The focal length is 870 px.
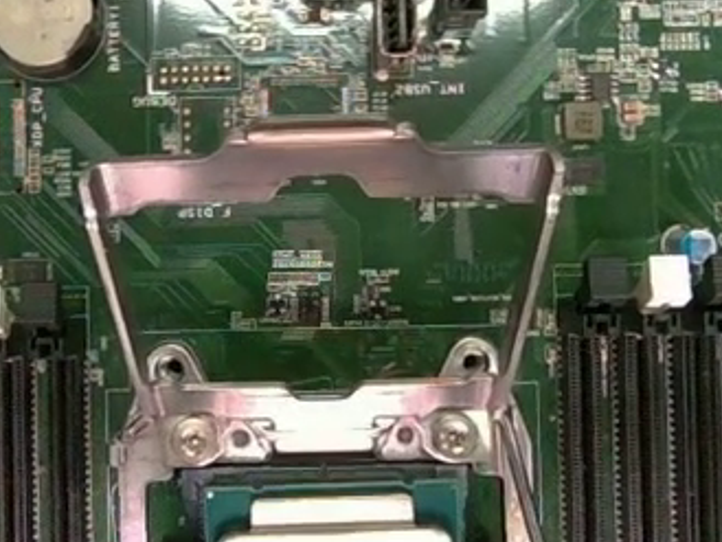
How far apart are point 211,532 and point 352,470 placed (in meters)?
0.03

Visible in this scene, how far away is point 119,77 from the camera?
0.526ft

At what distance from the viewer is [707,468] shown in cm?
16.1

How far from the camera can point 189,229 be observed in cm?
16.0

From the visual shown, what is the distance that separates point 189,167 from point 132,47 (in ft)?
0.19

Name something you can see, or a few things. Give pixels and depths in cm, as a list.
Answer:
- green board (637, 163): 16.6 cm

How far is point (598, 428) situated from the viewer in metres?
0.16

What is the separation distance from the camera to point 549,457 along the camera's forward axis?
16.2 cm

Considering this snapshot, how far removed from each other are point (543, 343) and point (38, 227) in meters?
0.10

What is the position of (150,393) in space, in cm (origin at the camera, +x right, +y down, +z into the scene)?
(-3.9, 2.3, 15.8)

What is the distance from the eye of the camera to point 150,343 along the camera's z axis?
159 mm

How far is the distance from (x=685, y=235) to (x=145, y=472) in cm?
10.6

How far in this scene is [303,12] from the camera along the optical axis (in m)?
0.16

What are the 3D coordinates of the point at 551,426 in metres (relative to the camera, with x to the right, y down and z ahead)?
(0.034, 0.028, 0.162)

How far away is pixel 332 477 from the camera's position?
15.6 centimetres
